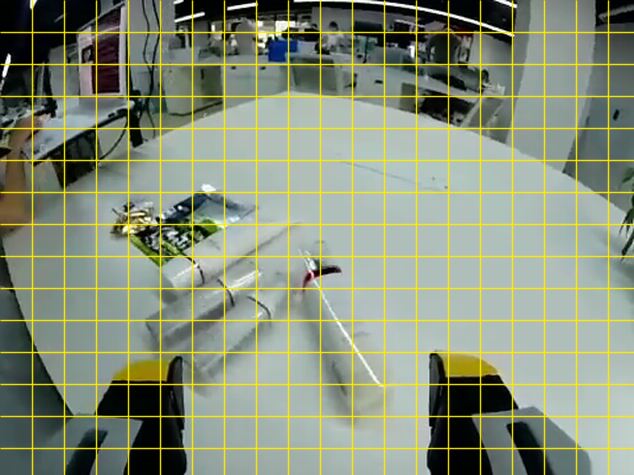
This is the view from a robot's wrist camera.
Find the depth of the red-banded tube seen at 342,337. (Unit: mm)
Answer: ~202 millimeters
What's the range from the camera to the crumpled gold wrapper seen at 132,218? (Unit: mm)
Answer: ~353 millimeters
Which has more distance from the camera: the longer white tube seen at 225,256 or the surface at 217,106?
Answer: the surface at 217,106
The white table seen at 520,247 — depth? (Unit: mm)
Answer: ~368 millimeters
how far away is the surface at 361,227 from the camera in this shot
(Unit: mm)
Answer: ~376 millimeters
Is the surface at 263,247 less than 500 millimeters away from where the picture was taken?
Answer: yes
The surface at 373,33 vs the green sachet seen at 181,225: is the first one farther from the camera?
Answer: yes
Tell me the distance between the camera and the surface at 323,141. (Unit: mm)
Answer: ~625 millimeters
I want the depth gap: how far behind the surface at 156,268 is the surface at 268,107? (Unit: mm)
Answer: ~561 millimeters
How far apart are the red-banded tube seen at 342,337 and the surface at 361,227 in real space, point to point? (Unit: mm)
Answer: ~200 millimeters
